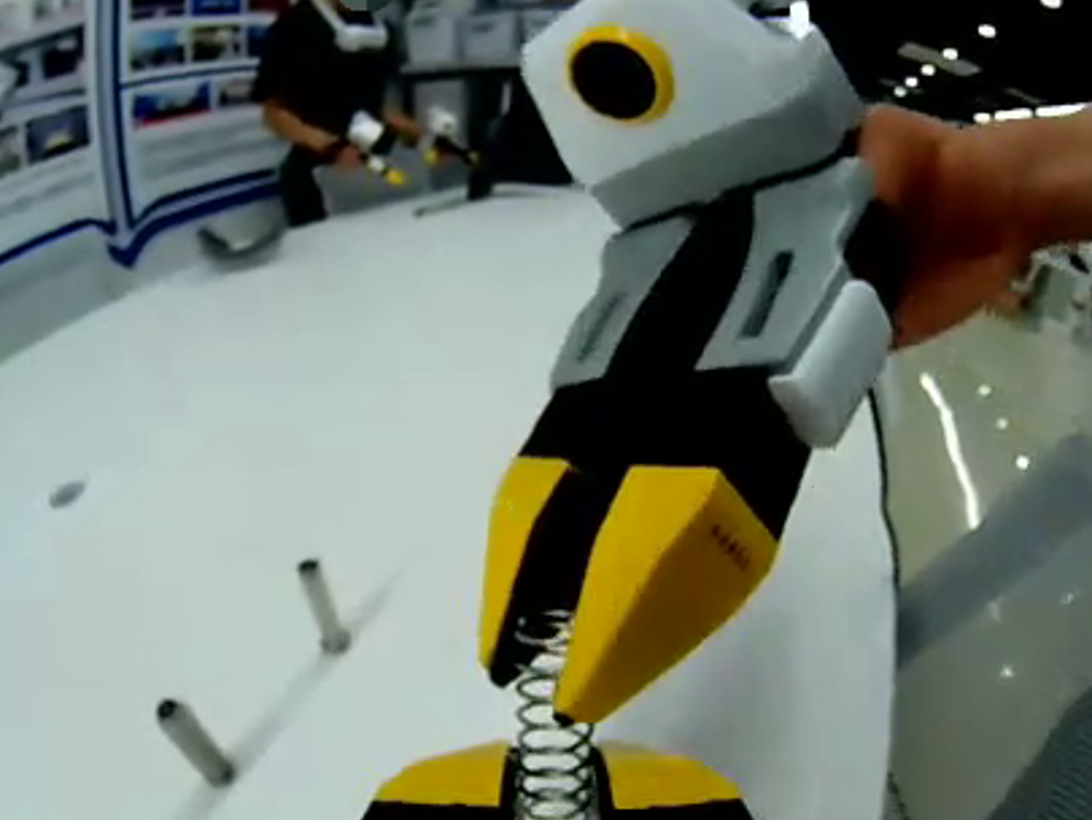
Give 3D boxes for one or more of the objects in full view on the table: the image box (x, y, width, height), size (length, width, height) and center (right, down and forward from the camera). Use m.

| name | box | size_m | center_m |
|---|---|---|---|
| silver metal cylinder | [156, 699, 79, 89] | [0.016, 0.010, 0.055] | [-0.146, 0.137, 0.175] |

